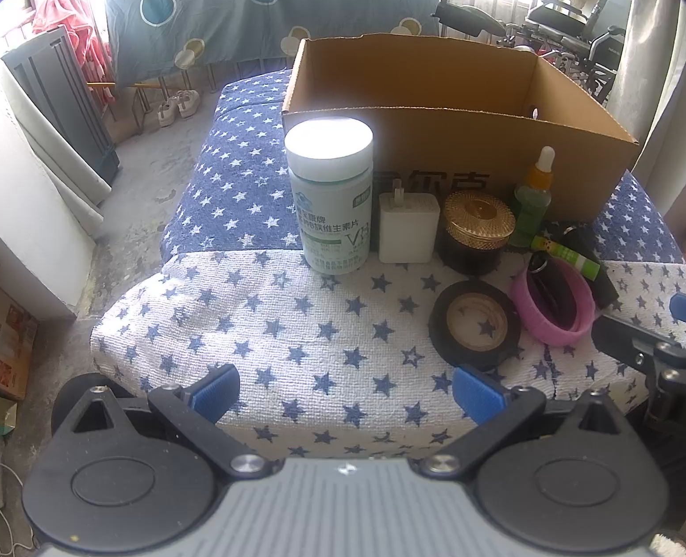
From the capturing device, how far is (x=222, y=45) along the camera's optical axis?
1.344 metres

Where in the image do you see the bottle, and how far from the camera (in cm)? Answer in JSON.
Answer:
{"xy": [330, 196], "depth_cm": 20.0}

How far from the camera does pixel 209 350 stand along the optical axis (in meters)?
0.232

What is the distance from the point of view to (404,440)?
20.2 cm

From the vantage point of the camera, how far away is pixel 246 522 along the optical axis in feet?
0.137

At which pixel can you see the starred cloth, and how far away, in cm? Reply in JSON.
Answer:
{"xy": [263, 325], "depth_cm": 24.5}

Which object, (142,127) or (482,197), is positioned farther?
(142,127)

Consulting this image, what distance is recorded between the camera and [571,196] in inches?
10.34

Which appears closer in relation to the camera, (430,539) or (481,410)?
(430,539)

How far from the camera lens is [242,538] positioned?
1.50 inches

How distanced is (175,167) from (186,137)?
249 millimetres

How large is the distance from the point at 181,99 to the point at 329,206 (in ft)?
5.879

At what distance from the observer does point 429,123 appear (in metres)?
0.208

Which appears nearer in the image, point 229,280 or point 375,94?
point 229,280

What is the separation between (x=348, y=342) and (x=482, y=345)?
101 mm

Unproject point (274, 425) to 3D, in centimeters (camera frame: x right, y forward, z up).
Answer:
(-4.7, 20.6, -10.1)

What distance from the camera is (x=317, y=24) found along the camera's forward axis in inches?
52.84

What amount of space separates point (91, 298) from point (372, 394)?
3.450ft

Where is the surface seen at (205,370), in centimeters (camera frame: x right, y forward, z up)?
(-10.2, 22.2, -6.8)
